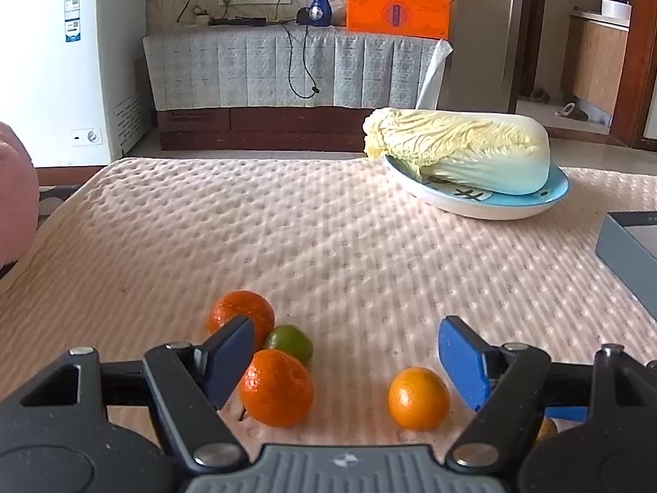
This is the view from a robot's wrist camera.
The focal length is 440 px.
**Question:** With the green lime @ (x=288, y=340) as the destination, does the cabbage travel closer to the camera or farther from the camera?
**Answer:** Closer

**Question:** Is the cabbage broader than 4.9 inches?
**Answer:** No

**Question:** Which way across the photo must the green lime be dragged so that it reaches the cabbage? Answer right or left.
**Answer:** Right

**Question:** in the frame, does the cabbage sit left or right of the orange @ (x=275, y=387)?
**Answer:** Right

**Question:** Moving the orange @ (x=275, y=387) toward the cabbage: up or down, as seen in the picture?
**Answer:** Up

**Question:** Take the green lime as the reference point: in the frame, is the cabbage up or down from it?
**Answer:** Up

**Question:** depth check: moving the cabbage to the orange @ (x=275, y=387), does it go closer to the camera or farther from it?
**Answer:** Closer

